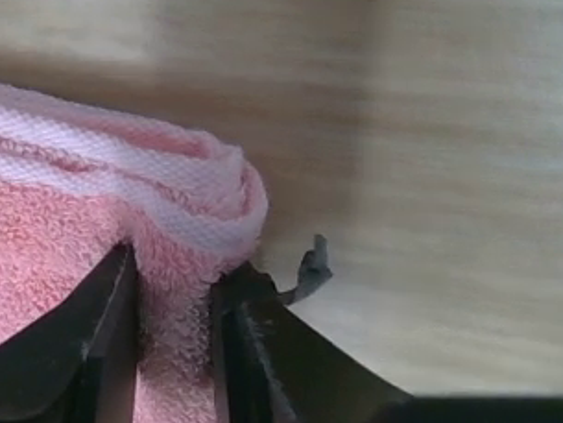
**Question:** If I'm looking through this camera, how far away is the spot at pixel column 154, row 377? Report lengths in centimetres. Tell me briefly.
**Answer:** 14.3cm, roughly.

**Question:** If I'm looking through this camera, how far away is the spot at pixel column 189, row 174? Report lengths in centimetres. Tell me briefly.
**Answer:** 12.9cm, roughly.

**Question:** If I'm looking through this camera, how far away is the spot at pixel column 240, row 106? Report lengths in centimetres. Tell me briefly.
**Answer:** 13.1cm, roughly.

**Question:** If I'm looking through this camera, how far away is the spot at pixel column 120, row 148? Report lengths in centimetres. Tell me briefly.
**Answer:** 12.9cm, roughly.

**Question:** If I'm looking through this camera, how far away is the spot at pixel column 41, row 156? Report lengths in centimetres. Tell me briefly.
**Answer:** 13.1cm, roughly.

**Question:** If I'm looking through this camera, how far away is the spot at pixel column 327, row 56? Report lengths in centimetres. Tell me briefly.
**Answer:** 12.3cm, roughly.

